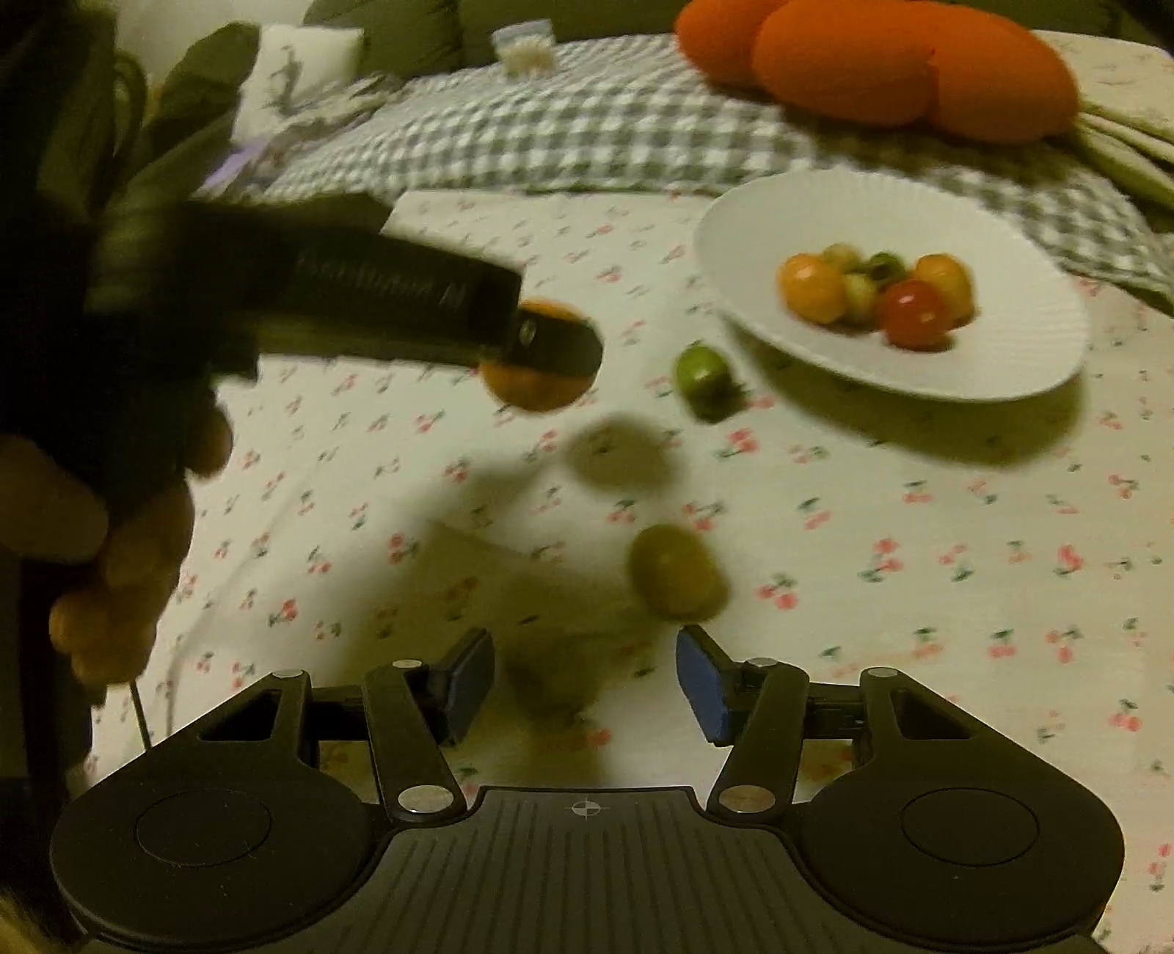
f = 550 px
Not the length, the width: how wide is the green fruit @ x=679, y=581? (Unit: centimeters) Approx. 2.7 cm
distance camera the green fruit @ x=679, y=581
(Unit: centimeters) Approx. 17.1 cm
